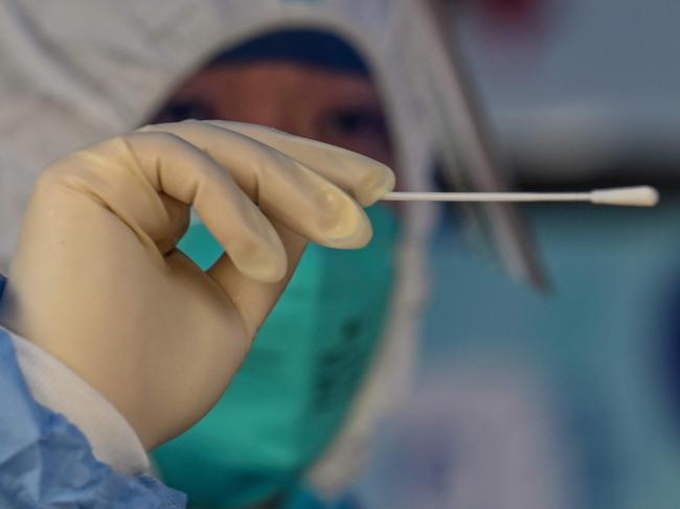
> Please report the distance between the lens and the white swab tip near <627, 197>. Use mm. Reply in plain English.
From the viewpoint of this photo, the white swab tip near <627, 197> is 443 mm away.
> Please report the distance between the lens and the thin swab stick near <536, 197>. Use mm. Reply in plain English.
Looking through the camera, the thin swab stick near <536, 197> is about 445 mm away.
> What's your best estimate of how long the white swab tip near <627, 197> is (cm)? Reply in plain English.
A ruler laid along the white swab tip near <627, 197> would read about 1.7 cm.
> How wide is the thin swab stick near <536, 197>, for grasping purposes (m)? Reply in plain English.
The thin swab stick near <536, 197> is roughly 0.002 m across.
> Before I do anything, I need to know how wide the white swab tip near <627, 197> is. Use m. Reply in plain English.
The white swab tip near <627, 197> is roughly 0.004 m across.
